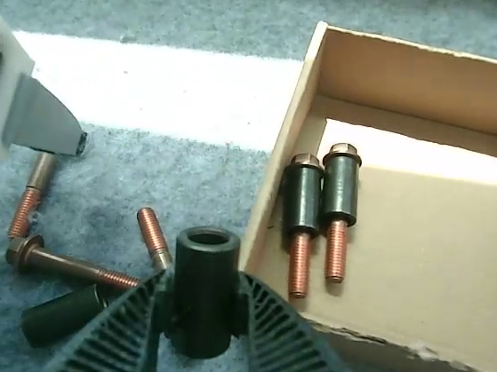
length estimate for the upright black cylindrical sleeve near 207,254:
0.038 m.
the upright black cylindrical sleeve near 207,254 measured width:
0.019 m.
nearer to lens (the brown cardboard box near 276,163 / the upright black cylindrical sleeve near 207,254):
The upright black cylindrical sleeve.
